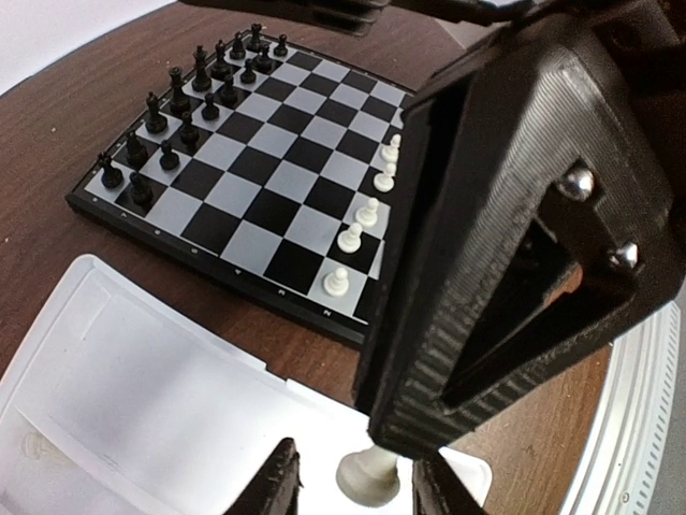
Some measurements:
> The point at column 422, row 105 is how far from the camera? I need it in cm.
about 8.4 cm
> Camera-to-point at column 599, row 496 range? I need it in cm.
about 21.0 cm
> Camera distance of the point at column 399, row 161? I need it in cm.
about 9.1 cm
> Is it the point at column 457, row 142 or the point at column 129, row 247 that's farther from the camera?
the point at column 129, row 247
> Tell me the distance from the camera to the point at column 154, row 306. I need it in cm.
about 17.9 cm
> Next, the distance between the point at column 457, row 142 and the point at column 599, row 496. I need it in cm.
about 33.9 cm
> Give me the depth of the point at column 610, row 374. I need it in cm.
about 27.0 cm
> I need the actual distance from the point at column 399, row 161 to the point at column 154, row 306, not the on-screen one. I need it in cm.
about 15.7 cm
